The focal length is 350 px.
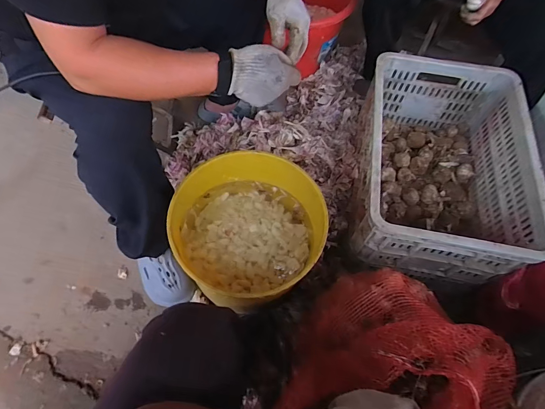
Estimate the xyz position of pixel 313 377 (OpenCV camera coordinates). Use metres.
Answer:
(0.064, 0.280, 0.579)

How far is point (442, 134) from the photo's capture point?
116.2 cm

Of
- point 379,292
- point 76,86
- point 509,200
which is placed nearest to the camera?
point 76,86

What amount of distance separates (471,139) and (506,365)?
0.756 m

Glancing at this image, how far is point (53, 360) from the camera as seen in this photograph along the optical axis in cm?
79.8

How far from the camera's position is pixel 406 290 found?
2.218 feet

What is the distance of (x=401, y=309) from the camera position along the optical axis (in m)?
0.669

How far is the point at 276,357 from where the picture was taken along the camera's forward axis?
31.17 inches

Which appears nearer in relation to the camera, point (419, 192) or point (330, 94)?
point (419, 192)

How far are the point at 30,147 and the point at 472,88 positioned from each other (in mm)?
1325

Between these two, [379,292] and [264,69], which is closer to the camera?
[264,69]

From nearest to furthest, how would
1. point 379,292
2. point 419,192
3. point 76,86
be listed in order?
point 76,86, point 379,292, point 419,192

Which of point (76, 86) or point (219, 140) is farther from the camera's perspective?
point (219, 140)

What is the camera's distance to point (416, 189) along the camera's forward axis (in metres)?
1.011

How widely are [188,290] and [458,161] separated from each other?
2.793 ft

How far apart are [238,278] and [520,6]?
1255mm

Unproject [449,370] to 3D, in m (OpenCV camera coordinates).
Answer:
(0.254, 0.239, 0.527)

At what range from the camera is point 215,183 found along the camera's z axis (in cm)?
83.6

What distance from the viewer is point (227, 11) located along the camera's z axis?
3.024ft

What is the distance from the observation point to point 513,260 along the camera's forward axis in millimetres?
783

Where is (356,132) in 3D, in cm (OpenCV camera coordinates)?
(26.1, -22.5, 112.5)

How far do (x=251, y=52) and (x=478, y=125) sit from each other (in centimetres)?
84.9

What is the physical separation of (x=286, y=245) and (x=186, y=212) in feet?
0.815
